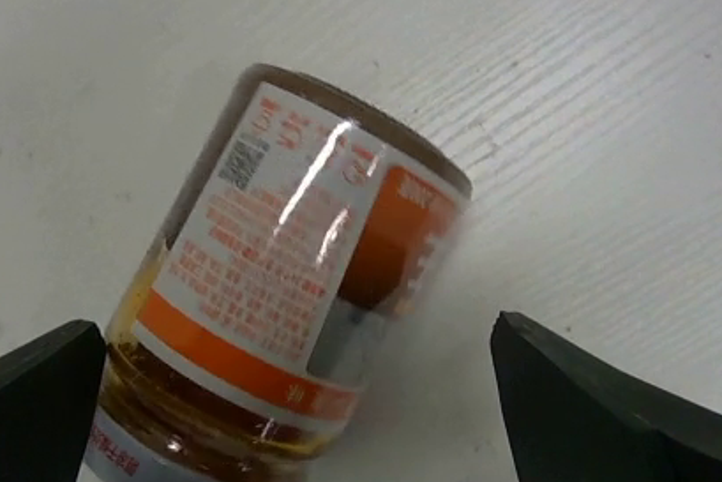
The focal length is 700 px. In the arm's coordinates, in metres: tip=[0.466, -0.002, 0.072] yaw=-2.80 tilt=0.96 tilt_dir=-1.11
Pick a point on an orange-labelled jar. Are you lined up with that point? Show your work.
Orange-labelled jar: pixel (281, 255)
Spot straight below the gripper: (295, 332)
Gap right in the image: about -0.001 m
Gap up in the image: about 0.016 m
Image right, in the arm's axes = (cos(yaw), sin(yaw)) = (cos(-2.80), sin(-2.80)) = (-0.942, -0.335)
Image up, in the arm's axes = (-sin(yaw), cos(yaw)) = (0.335, -0.942)
Move = gap right * image right + gap up * image up = -0.001 * (-0.942, -0.335) + 0.016 * (0.335, -0.942) = (0.006, -0.015) m
Goal = tip + move = (0.466, -0.002) + (0.006, -0.015) = (0.472, -0.017) m
Distance to move = sqrt(0.006^2 + (-0.015)^2) = 0.016 m
Lined up (within 0.02 m)? 0.016 < 0.02, so yes
